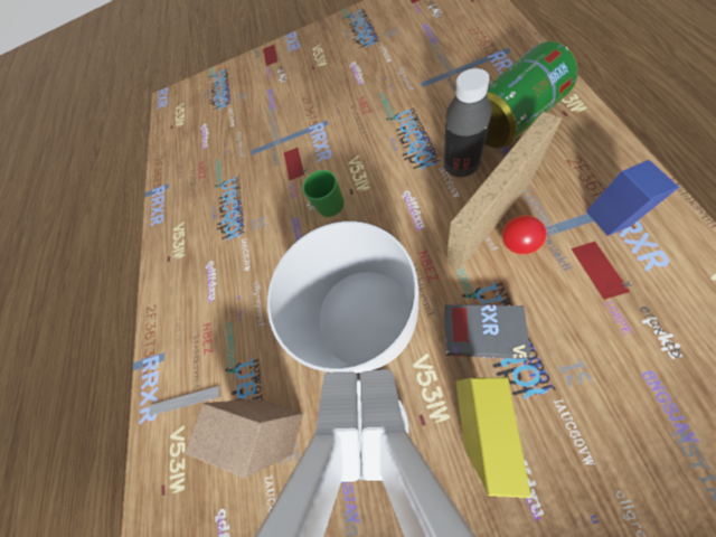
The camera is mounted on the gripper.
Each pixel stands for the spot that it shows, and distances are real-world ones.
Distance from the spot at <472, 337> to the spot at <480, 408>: 0.116 m
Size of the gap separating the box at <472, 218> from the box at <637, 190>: 0.069 m
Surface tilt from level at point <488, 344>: 0°
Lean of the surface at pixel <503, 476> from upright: 90°
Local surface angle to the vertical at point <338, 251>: 4°
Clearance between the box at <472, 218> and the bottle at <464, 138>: 0.045 m
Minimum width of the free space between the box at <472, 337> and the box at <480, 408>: 0.023 m
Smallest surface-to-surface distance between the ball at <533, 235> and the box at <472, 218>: 0.012 m
